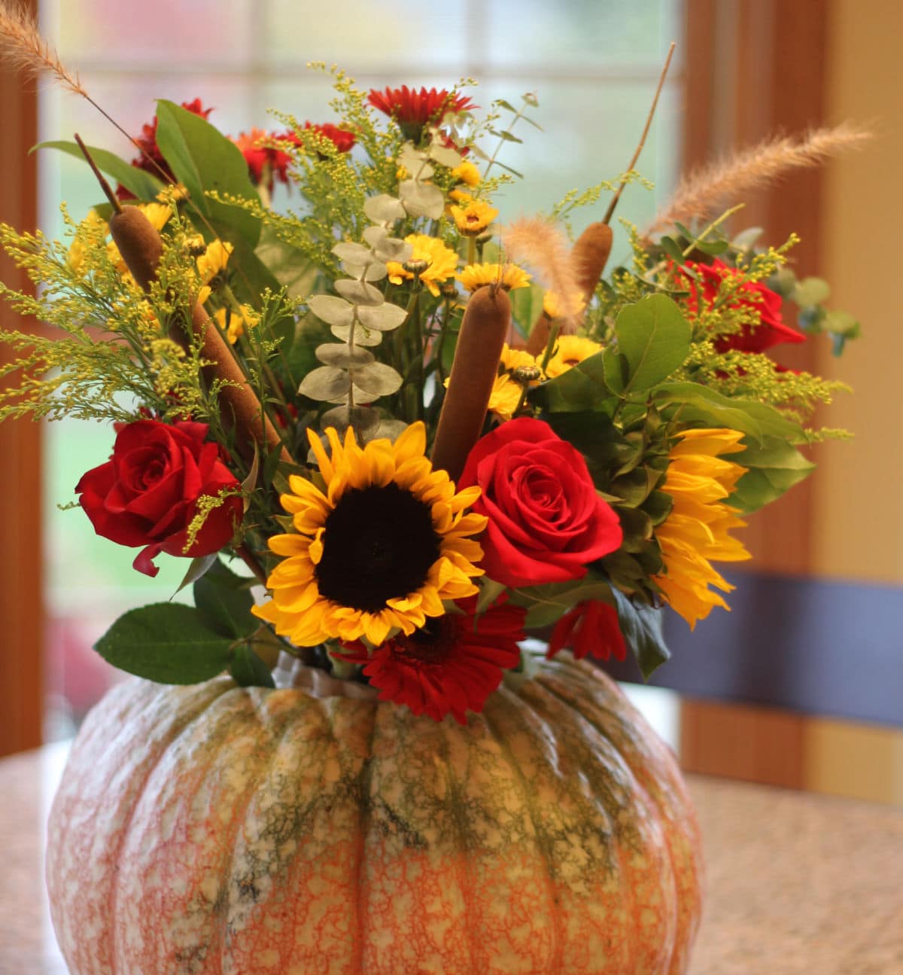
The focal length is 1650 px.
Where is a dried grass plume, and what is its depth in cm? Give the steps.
Pixel: (753, 172)
Edges: (646, 232), (864, 129)
Span in the image = sqrt((864 - 646)^2 + (232 - 129)^2) = 241 px
True span ≈ 12.6 cm
Distance = focal length * true span / span in the image = 1650 * 12.6 / 241 = 86.3 cm
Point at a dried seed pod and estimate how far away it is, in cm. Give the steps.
Pixel: (472, 379)
Edges: (448, 474), (495, 288)
Span in the image = sqrt((495 - 448)^2 + (474 - 288)^2) = 192 px
True span ≈ 8.2 cm
Distance = focal length * true span / span in the image = 1650 * 8.2 / 192 = 70.5 cm
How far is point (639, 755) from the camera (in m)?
0.872
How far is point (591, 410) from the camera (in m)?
0.774
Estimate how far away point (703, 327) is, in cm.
81.0
